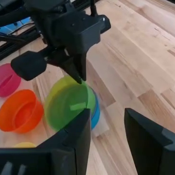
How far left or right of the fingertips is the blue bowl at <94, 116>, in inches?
For the blue bowl at <94, 116>: 0.4 in left.
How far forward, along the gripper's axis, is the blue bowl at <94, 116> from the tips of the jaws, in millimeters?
Close to 192 mm.
